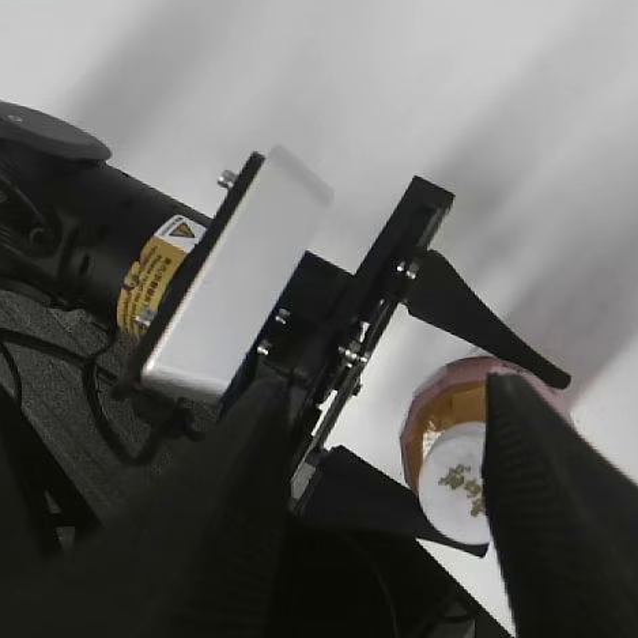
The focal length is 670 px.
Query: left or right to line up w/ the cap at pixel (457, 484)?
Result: right
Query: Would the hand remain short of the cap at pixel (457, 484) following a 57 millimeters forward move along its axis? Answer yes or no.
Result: no
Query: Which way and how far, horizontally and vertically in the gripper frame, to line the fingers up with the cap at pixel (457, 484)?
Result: right 19 millimeters; down 48 millimeters
